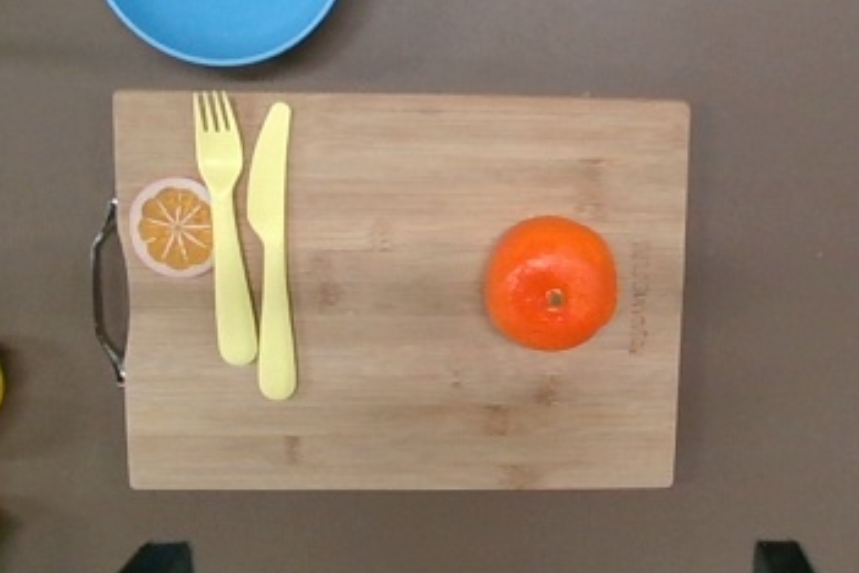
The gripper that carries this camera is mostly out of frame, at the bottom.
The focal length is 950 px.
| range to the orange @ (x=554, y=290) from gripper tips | 13.5 inches |
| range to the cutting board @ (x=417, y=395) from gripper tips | 16.1 inches |
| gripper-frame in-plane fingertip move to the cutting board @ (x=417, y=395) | 2.4 inches left, then 3.4 inches down |
